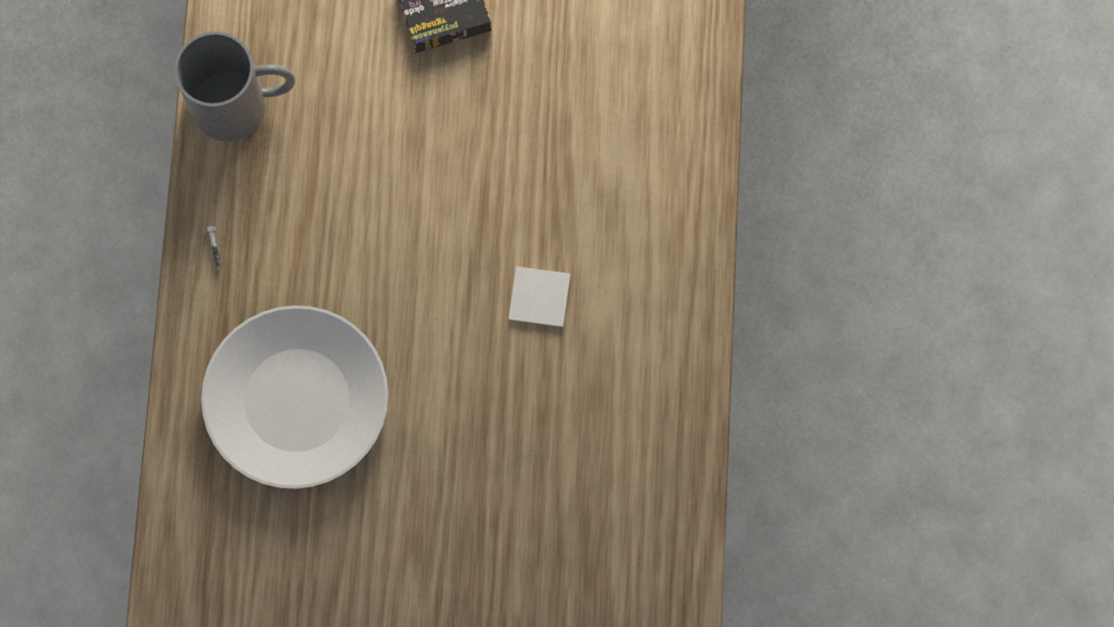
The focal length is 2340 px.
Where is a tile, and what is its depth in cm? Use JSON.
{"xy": [539, 297], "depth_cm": 239.6}
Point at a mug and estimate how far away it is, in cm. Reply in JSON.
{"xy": [220, 80], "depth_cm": 244.9}
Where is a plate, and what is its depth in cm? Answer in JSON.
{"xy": [294, 396], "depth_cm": 237.1}
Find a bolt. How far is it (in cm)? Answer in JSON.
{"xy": [214, 245], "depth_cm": 240.4}
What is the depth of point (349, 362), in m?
2.375
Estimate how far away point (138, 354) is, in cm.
310.5
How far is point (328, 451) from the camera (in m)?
2.354
